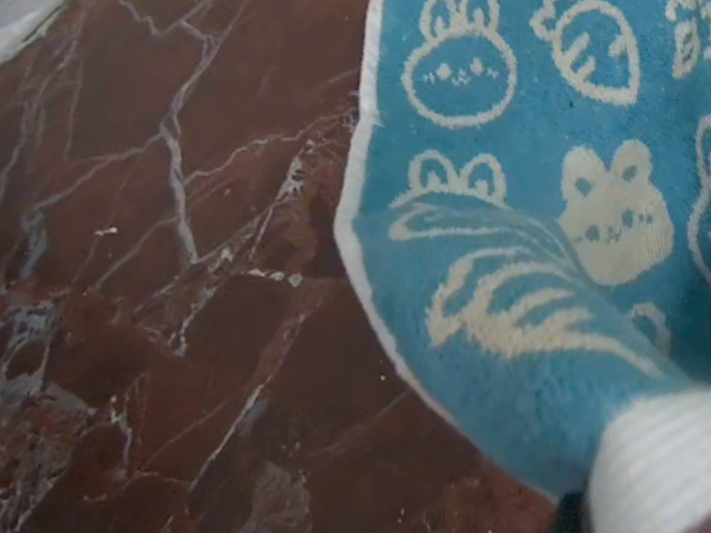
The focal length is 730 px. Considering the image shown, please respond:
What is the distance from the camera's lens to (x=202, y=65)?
0.423 m

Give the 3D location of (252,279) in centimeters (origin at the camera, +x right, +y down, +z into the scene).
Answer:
(-4.0, 0.3, 36.1)

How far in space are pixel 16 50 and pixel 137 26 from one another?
0.272 feet

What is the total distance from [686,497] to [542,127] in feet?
0.759

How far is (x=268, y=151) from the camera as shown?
380 mm

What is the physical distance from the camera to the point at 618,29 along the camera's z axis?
286mm

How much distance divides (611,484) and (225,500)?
0.262m

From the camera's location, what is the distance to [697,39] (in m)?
0.265

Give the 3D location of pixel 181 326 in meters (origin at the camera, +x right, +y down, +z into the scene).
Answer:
(-0.068, 0.020, 0.372)

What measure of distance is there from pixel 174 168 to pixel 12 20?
0.202 metres

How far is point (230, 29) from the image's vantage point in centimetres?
42.3

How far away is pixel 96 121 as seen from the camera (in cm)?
44.7

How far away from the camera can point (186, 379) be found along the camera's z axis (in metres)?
0.361

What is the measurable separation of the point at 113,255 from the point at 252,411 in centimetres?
11.5

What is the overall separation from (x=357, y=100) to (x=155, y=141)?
0.112 meters

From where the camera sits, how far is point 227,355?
354 mm

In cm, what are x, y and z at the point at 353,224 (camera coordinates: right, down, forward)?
(0.1, -1.7, 31.1)

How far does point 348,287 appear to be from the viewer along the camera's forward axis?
33.2 centimetres
